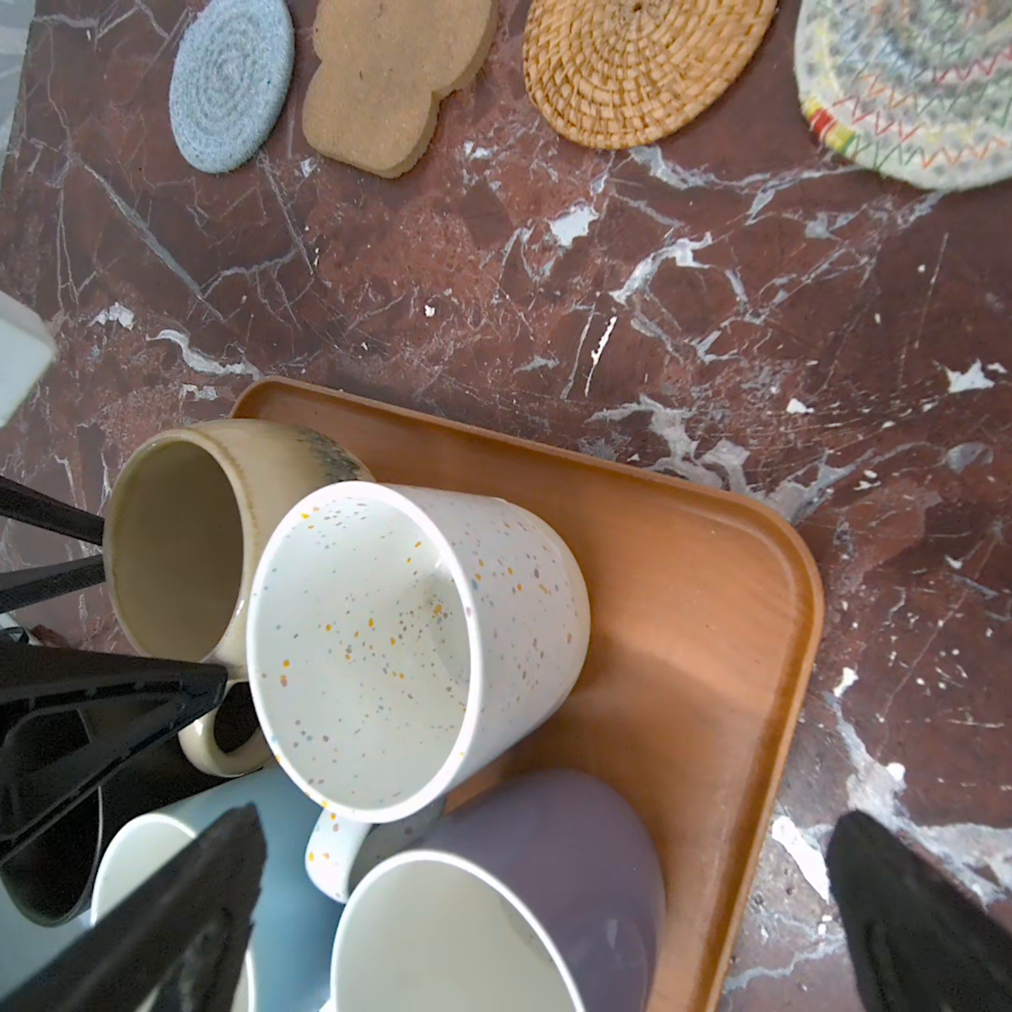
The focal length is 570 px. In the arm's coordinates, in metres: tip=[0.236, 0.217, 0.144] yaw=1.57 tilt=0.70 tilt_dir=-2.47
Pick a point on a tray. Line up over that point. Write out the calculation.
Tray: pixel (704, 595)
Going straight down, the gripper lands at: (697, 676)
Gap right in the picture: about 0.003 m
Gap up in the picture: about 0.027 m
Picture right, in the arm's axes = (cos(yaw), sin(yaw)) = (cos(1.57), sin(1.57)) = (0.001, 1.000)
Picture up, in the arm's axes = (-sin(yaw), cos(yaw)) = (-1.000, 0.001)
Move = gap right * picture right + gap up * picture up = 0.003 * (0.001, 1.000) + 0.027 * (-1.000, 0.001) = (-0.027, 0.003) m
Target = tip + move = (0.236, 0.217) + (-0.027, 0.003) = (0.209, 0.220) m
Distance to move = sqrt((-0.027)^2 + 0.003^2) = 0.027 m
Lined up before moving (within 0.02 m)? 0.027 >= 0.02, so no
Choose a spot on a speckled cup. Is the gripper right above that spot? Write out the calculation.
Speckled cup: pixel (396, 648)
Going straight down, the gripper lands at: (697, 676)
Gap right in the picture: about -0.112 m
Gap up in the picture: about 0.007 m
Picture right, in the arm's axes = (cos(yaw), sin(yaw)) = (cos(1.57), sin(1.57)) = (0.001, 1.000)
Picture up, in the arm's axes = (-sin(yaw), cos(yaw)) = (-1.000, 0.001)
Move = gap right * picture right + gap up * picture up = -0.112 * (0.001, 1.000) + 0.007 * (-1.000, 0.001) = (-0.007, -0.112) m
Target = tip + move = (0.236, 0.217) + (-0.007, -0.112) = (0.229, 0.105) m
Distance to move = sqrt((-0.007)^2 + (-0.112)^2) = 0.112 m
Lined up (within 0.02 m)? 0.112 >= 0.02, so no
